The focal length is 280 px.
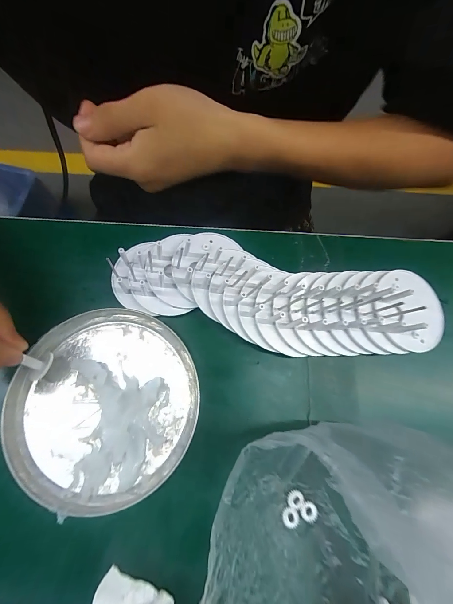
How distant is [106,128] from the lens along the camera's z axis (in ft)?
0.638

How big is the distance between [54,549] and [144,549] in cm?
5.4

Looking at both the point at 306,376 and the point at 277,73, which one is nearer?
the point at 306,376

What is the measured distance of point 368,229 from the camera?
1.014m

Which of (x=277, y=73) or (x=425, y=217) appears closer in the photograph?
(x=277, y=73)

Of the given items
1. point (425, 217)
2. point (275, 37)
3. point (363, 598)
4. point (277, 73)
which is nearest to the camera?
point (363, 598)

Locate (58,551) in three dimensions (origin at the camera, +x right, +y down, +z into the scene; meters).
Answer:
(-0.101, 0.151, 0.169)

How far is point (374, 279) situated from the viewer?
215 mm

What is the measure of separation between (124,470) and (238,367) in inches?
3.95

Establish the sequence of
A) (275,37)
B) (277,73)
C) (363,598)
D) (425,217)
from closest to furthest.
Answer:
(363,598) → (275,37) → (277,73) → (425,217)

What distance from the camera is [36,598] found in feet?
0.523

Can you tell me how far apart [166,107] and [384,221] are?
100.7 cm

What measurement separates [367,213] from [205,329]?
1018 mm

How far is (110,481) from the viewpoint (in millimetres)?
182

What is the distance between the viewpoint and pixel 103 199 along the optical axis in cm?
44.6

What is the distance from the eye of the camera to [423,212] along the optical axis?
0.900 meters

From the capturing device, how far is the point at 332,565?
16.8cm

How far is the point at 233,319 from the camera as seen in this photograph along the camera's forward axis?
0.204m

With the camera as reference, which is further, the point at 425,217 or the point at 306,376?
the point at 425,217

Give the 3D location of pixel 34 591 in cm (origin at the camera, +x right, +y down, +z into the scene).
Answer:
(-11.0, 16.6, 16.1)

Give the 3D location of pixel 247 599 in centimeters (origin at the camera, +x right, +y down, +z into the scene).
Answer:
(1.1, 16.0, 15.0)

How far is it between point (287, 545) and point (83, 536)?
12.5 cm

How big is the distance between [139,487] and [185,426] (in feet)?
0.147
